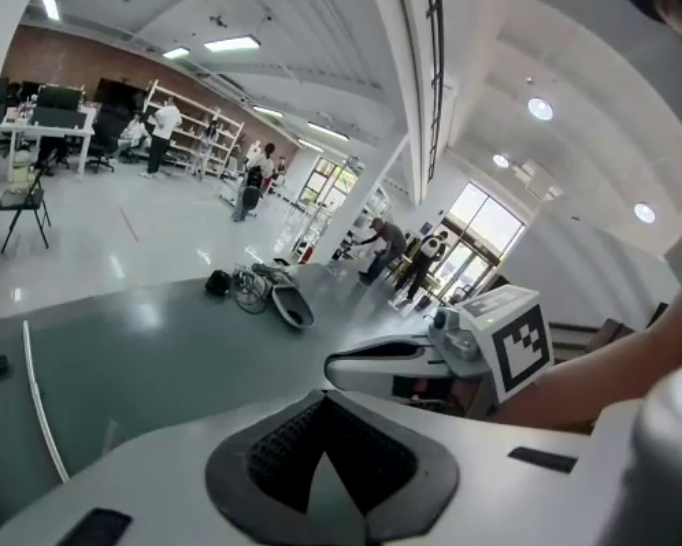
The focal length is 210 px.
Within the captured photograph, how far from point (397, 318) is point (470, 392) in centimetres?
338.1

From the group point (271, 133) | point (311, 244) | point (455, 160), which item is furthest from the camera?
point (455, 160)

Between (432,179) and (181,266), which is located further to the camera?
(432,179)

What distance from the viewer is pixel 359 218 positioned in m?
3.86

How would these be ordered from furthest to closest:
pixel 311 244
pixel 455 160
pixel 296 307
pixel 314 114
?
pixel 455 160 > pixel 314 114 > pixel 311 244 > pixel 296 307

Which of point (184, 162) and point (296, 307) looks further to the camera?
point (184, 162)

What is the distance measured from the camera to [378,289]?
4.12m

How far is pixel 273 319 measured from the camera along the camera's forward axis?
5.090 feet

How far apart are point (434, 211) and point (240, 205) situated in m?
6.69

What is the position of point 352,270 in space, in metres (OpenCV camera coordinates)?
(0.237, -0.057, 4.210)

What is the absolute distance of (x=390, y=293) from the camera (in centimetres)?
439.2

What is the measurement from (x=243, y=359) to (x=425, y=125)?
3751 mm

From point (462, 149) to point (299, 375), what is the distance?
28.638 ft

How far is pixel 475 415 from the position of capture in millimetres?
127

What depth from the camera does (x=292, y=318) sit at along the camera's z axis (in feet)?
5.57

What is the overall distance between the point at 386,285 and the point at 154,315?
14.699 feet

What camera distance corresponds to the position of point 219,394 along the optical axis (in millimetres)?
814

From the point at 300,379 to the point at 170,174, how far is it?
5795 millimetres

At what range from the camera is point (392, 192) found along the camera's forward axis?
25.194 feet

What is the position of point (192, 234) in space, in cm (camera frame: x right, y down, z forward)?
(-202.5, -56.6, 243.4)

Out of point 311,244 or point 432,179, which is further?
point 432,179

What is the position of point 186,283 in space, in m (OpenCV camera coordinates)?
(-1.118, 0.063, 1.276)

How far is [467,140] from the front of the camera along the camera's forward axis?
637.5 cm
